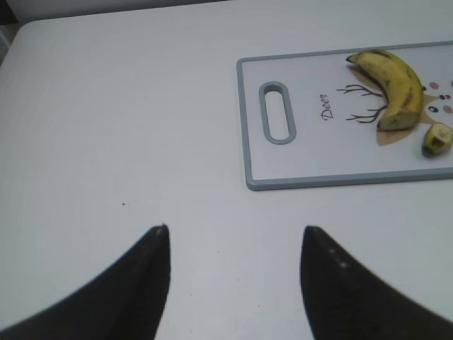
In the tool frame, the banana @ (398, 81)'s up/down displacement from the approach line is 1.4 centimetres up.
The banana @ (398, 81) lies ahead of the gripper tips, along the gripper axis, by 32.6 centimetres.
